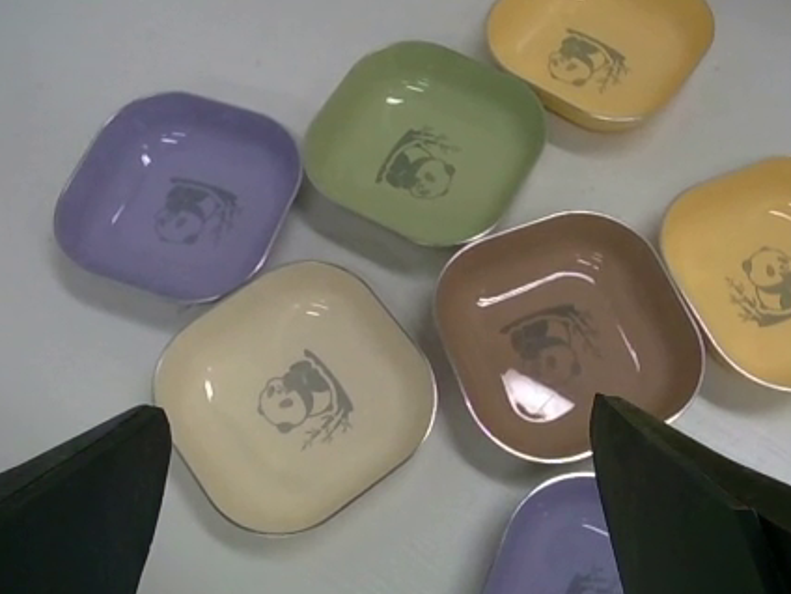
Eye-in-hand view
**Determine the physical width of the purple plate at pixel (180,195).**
The purple plate at pixel (180,195): about 13 centimetres.

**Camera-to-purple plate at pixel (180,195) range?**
The depth is 50 centimetres.

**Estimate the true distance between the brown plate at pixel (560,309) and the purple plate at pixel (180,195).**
About 27 centimetres.

